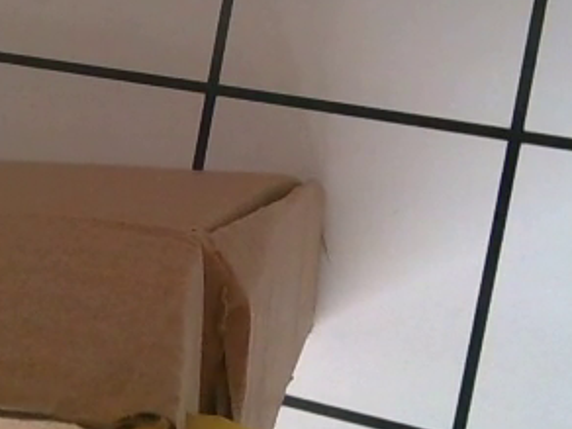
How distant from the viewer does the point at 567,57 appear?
25.6cm

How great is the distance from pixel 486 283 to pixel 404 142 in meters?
0.05

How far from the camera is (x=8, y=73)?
0.908 ft

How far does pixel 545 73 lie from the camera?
0.843 ft

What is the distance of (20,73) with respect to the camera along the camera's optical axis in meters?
0.28

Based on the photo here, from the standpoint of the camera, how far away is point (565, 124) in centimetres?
25.7

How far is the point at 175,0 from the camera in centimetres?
26.9

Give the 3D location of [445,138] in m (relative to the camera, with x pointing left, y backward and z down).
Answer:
(-0.051, -0.261, -0.025)

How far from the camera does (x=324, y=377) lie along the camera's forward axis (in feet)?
0.88

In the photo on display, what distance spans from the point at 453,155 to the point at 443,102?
0.02 metres

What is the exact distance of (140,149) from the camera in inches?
10.71

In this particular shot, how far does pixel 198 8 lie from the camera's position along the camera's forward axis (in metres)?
0.27

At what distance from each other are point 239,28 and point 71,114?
2.70 inches

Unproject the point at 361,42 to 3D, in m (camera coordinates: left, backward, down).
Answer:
(-0.024, -0.263, -0.058)

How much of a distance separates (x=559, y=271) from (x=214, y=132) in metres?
0.12

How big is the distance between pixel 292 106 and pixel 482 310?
9.0 cm

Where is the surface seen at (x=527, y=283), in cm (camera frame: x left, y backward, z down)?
(-7.5, -25.9, 2.1)

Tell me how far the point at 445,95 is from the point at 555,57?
0.04 meters
